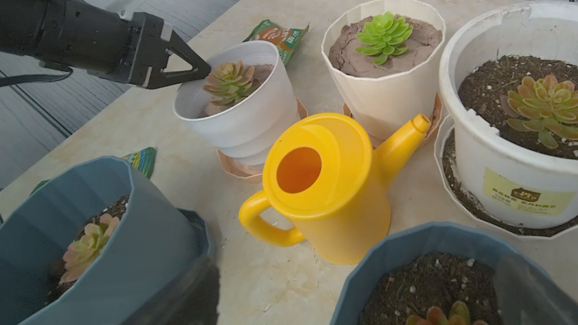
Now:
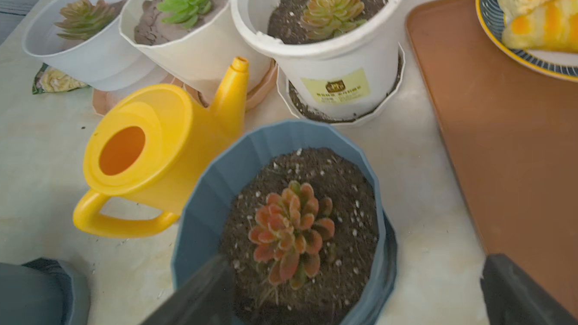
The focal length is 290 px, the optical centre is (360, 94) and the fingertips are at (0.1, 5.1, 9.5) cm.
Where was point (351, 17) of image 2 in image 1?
[576, 123]
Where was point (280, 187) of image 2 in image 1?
[443, 299]
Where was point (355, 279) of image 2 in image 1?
out of view
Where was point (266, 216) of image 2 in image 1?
out of view
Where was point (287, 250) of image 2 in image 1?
out of view
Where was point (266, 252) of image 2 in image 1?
out of view
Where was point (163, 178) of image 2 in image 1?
[326, 218]
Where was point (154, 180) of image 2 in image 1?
[319, 217]
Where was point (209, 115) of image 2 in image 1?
[377, 164]
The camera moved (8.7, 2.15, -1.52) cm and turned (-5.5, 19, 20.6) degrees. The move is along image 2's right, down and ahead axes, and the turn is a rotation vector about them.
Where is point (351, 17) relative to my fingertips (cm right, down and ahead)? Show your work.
Same point in image 1: (576, 123)
Lens distortion: small
With the camera's turn undone = (576, 123) rotated by (5.5, -19, -20.6) degrees = (447, 43)
Shift in x = 447 - 351 = 96 px
Pixels from centre = 447 - 360 = 87 px
Depth = (focal length · move right - pixels from centre · move ahead) / shift = (290 · 8.7 - 87 · (-1.52)) / 96 = (2523 - (-132.24)) / 96 = 2655.24 / 96 = 27.7 cm
Right of the camera ≈ -0.8 cm
Down from the camera ≈ -6.8 cm
Offset = (right, down, depth) - fingertips = (-0.8, -6.8, 27.7) - (0.1, 5.1, 9.5) = (-0.9, -11.9, 18.2) cm
Between the fingers? no
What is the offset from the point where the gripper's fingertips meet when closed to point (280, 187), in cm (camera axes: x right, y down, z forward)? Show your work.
Same point in image 1: (443, 299)
Lens distortion: small
With the camera's turn undone = (443, 299) rotated by (5.5, -19, -20.6) degrees = (398, 228)
Shift in x = 398 - 280 = 118 px
Pixels from centre = 398 - 360 = 38 px
Depth = (focal length · move right - pixels from centre · move ahead) / shift = (290 · 8.7 - 38 · (-1.52)) / 118 = (2523 - (-57.76)) / 118 = 2580.76 / 118 = 21.9 cm
Right of the camera ≈ -6.0 cm
Down from the camera ≈ 6.5 cm
Offset = (right, down, depth) - fingertips = (-6.0, 6.5, 21.9) - (0.1, 5.1, 9.5) = (-6.1, 1.4, 12.4) cm
Between the fingers? no
